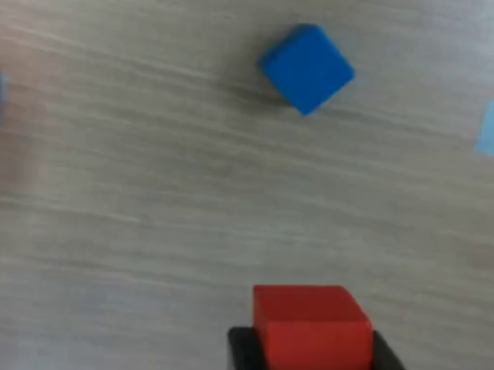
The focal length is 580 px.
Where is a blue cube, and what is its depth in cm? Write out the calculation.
Pixel: (307, 69)
Edge pixels: (278, 91), (333, 46)
Size in pixels = √((333 − 278)² + (91 − 46)²) = 71 px
True size ≈ 2.6 cm
Depth = focal length × true size / size in pixels = 580 × 2.6 / 71 = 21.2 cm
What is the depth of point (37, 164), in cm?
26.3
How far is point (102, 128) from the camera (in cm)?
25.8
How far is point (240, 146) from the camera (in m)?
0.259
